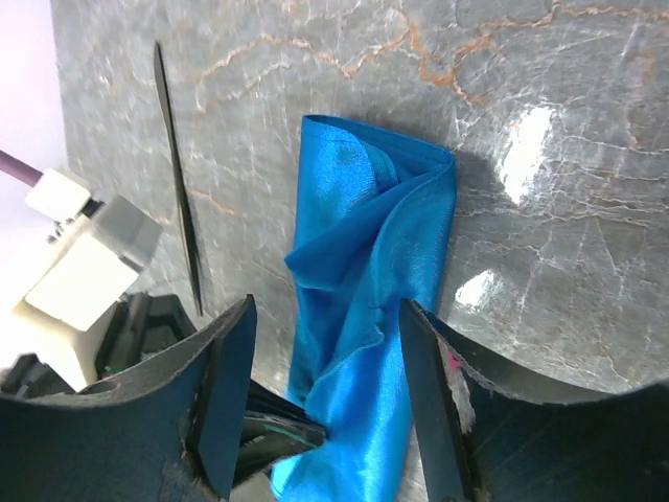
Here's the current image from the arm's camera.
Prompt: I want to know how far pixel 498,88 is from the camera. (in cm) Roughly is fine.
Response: 15

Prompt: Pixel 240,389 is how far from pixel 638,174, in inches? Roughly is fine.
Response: 6

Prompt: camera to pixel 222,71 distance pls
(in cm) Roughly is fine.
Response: 26

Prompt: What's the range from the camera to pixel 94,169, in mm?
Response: 452

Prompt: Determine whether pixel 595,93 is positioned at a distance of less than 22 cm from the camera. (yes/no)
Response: yes

